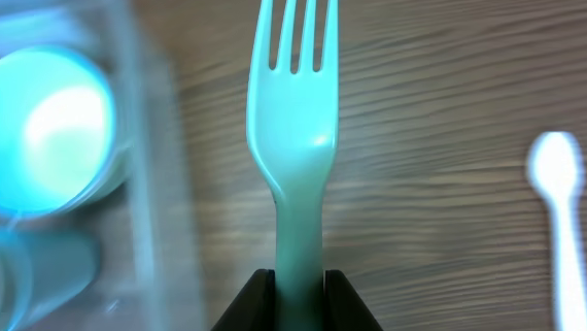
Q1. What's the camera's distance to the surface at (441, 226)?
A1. Roughly 267 millimeters.

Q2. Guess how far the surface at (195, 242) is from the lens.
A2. It's 282 millimeters away.

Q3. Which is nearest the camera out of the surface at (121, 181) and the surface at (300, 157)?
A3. That would be the surface at (300, 157).

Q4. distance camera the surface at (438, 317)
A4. 259 millimeters from the camera.

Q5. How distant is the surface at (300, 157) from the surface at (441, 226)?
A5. 211 millimeters or so.

